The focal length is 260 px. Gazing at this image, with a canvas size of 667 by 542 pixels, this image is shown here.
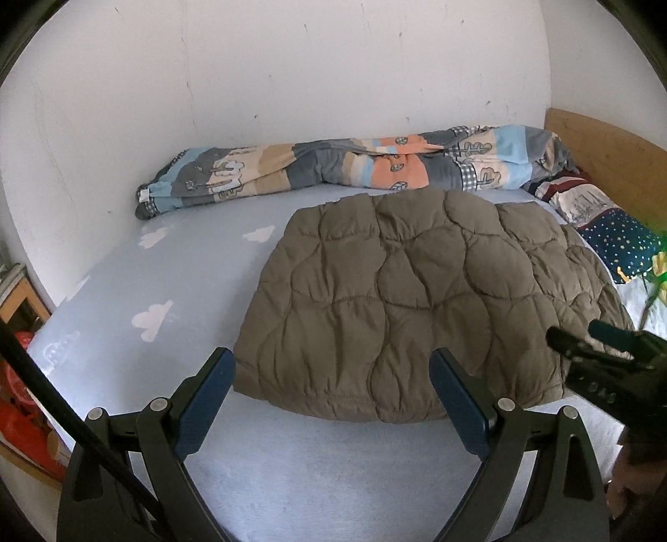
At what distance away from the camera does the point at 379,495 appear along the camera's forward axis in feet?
0.553

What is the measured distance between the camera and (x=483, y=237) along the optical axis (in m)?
0.263

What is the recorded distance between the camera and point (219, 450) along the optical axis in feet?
0.689

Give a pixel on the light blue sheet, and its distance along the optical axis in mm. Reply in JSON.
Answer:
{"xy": [175, 292], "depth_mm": 428}

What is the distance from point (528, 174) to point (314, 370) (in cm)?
95.0

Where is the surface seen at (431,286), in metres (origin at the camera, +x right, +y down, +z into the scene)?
(0.097, 0.008, 0.235)

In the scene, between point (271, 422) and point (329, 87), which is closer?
point (271, 422)

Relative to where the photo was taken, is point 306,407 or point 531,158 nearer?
point 306,407

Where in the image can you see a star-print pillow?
[616, 242]

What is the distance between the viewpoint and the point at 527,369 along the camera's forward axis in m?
0.163

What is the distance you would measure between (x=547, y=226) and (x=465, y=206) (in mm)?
149

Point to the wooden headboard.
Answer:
(604, 141)

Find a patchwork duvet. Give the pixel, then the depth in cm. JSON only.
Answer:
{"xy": [342, 175], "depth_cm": 76.3}

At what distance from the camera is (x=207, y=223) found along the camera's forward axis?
0.665 meters

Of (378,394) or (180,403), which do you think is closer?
(180,403)

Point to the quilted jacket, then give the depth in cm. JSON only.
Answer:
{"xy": [421, 308], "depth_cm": 22.2}

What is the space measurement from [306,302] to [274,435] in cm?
14.4

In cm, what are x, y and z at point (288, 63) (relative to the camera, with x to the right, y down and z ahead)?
(-20.1, -100.9, 88.5)

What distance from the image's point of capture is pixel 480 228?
272mm

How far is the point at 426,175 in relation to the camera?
0.698 m

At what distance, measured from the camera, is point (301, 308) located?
24.1 cm

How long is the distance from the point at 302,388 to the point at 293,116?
1.237 m
